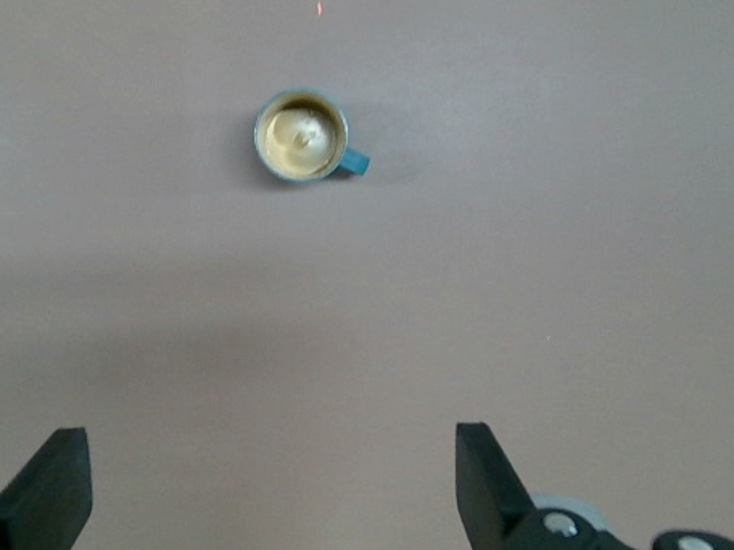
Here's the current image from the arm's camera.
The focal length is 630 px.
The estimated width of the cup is four inches.
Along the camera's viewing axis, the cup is twenty-five inches out.
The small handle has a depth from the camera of twenty-four inches.
